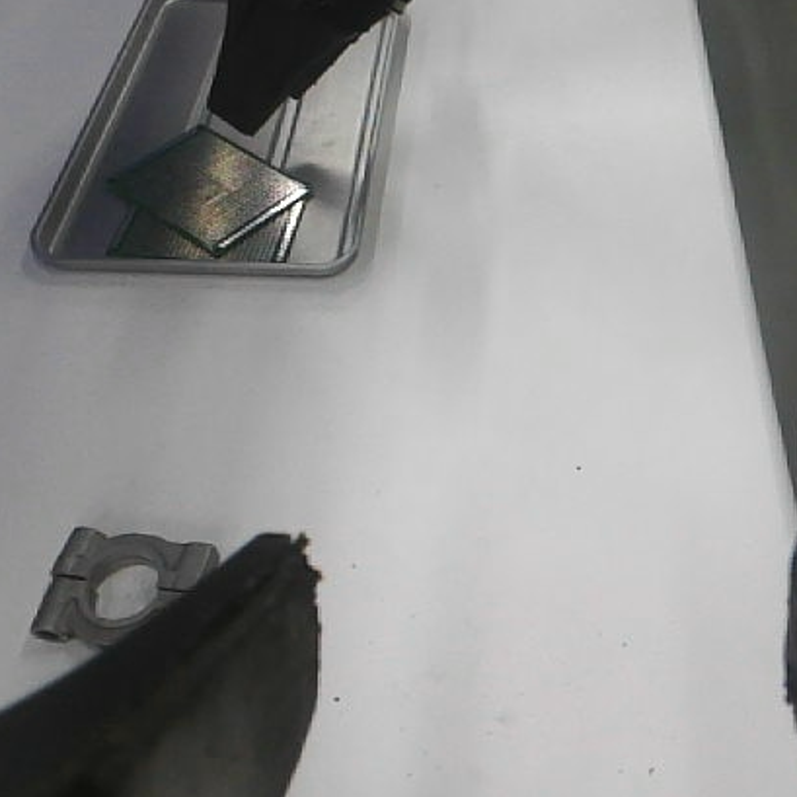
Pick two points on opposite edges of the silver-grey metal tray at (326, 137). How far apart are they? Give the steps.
Real span ≈ 15.1 cm
Edge pixels: (89, 114), (382, 173)
Apparent span = √((382 − 89)² + (173 − 114)²) = 299 px
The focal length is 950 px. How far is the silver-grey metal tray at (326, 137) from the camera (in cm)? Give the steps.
Distance from the camera = focal length × real span ÷ apparent span = 950 × 15.1 ÷ 299 = 48.0 cm
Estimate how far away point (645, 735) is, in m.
0.313
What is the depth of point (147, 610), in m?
0.324
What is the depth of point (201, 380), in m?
0.398
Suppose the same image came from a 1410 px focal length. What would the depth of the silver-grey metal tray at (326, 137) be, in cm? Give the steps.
Distance from the camera = focal length × real span ÷ apparent span = 1410 × 15.1 ÷ 299 = 71.2 cm
